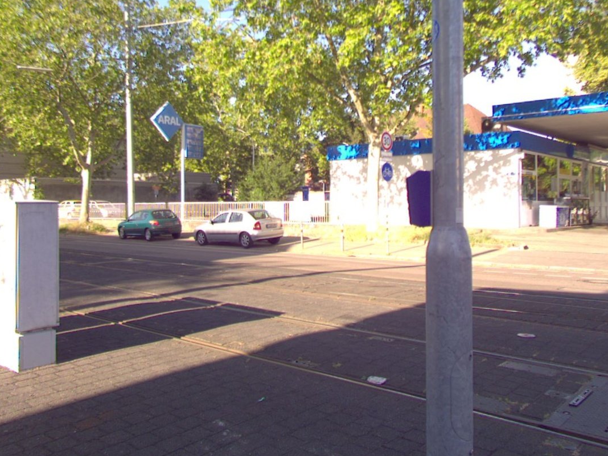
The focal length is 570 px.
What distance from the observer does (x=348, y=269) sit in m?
12.6

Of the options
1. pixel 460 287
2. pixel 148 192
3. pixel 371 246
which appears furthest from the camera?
pixel 148 192

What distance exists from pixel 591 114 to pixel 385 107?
8276 millimetres

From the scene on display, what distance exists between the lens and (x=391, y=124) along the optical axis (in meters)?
22.6

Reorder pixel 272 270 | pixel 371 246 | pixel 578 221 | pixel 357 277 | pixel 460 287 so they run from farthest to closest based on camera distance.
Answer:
pixel 578 221 > pixel 371 246 > pixel 272 270 > pixel 357 277 > pixel 460 287

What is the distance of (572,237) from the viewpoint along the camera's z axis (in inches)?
782

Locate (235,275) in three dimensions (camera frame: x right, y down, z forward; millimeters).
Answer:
(-1327, 900, 11145)

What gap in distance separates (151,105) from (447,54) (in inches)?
1228

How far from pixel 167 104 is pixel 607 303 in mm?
31813

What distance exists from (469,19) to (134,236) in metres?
26.1

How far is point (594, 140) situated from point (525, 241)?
14299 millimetres

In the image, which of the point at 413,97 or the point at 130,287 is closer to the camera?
the point at 130,287

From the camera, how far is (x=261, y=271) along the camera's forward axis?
11.8 m

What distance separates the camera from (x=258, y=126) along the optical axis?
54.6 metres

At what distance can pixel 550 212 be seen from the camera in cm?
2363

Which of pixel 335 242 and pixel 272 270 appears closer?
pixel 272 270

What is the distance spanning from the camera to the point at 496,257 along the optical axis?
53.2 feet

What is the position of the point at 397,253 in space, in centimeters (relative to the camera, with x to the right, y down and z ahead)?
(296, 77, 1806)

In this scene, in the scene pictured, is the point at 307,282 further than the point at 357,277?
No

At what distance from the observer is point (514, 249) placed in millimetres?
17441

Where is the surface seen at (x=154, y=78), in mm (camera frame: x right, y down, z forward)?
(-8614, -8375, 32205)

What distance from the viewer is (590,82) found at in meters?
50.8

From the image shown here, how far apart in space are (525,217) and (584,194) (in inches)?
339
